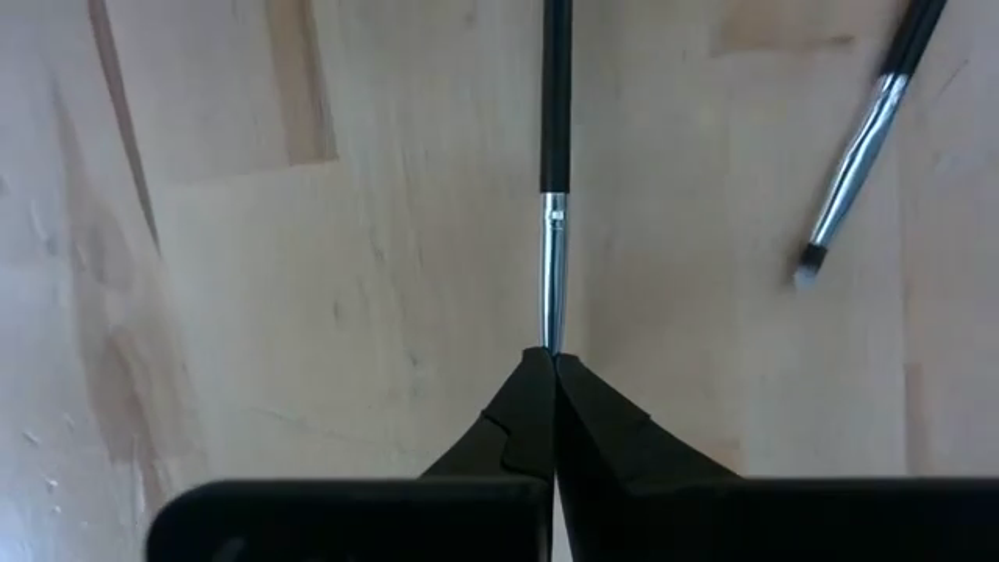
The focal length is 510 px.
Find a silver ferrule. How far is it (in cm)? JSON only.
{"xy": [854, 166], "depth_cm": 11.7}
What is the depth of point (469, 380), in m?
0.12
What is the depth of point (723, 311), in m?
0.12
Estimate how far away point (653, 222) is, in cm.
11.8
